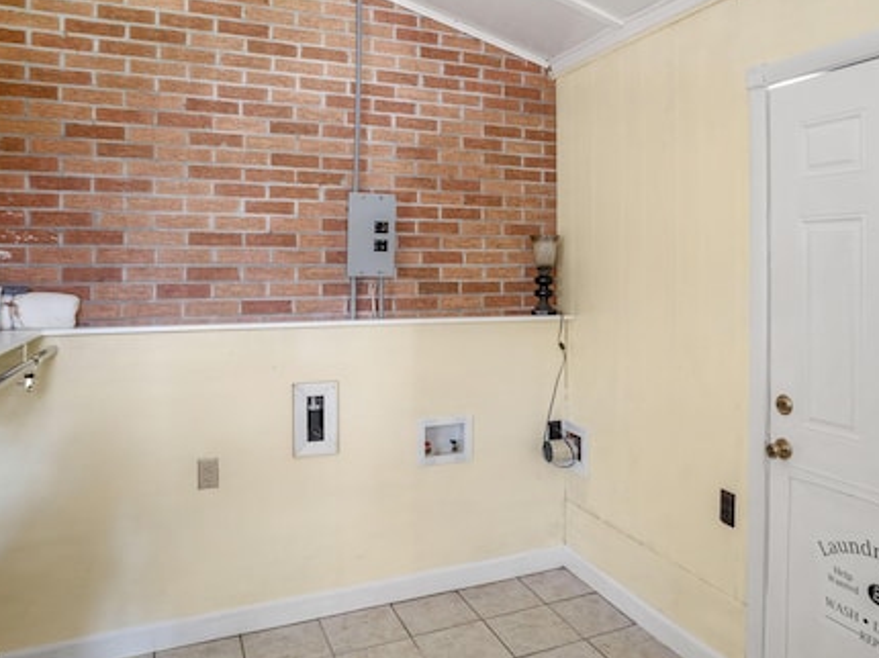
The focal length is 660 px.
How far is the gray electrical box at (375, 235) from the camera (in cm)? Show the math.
Endpoints: (372, 192), (371, 278)
Physical span ≈ 38.6 cm
Apparent span = √((372 - 371)² + (278 - 192)²) = 86 px
Depth = focal length × physical span / apparent span = 660 × 38.6 / 86 = 296.2 cm
